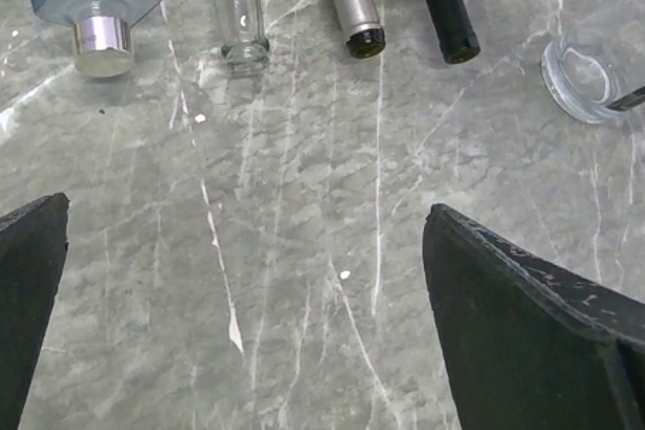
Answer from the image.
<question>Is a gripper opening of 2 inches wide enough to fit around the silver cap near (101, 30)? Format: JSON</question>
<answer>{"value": true}</answer>
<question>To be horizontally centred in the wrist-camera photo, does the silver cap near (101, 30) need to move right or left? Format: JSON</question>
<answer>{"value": "right"}</answer>
